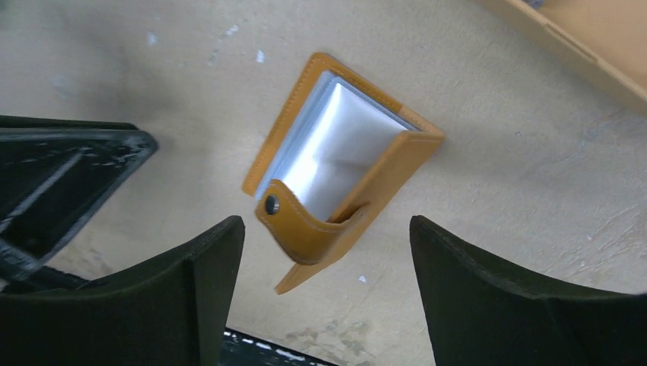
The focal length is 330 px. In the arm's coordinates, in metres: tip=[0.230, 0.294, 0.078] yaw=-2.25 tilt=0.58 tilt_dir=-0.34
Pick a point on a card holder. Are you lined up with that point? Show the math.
Card holder: pixel (349, 144)
Where the gripper would land: (326, 222)
Gap right in the image ≈ -0.001 m
Gap up in the image ≈ 0.021 m
Image right, in the arm's axes = (cos(yaw), sin(yaw)) = (cos(-2.25), sin(-2.25)) = (-0.628, -0.778)
Image up, in the arm's axes = (-sin(yaw), cos(yaw)) = (0.778, -0.628)
Move = gap right × image right + gap up × image up = -0.001 × (-0.628, -0.778) + 0.021 × (0.778, -0.628) = (0.017, -0.012) m
New position = tip + move = (0.230, 0.294) + (0.017, -0.012) = (0.247, 0.282) m
Distance to move = √(0.017² + (-0.012)²) = 0.021 m
Lined up (within 0.02 m)? 0.021 ≥ 0.02, so no
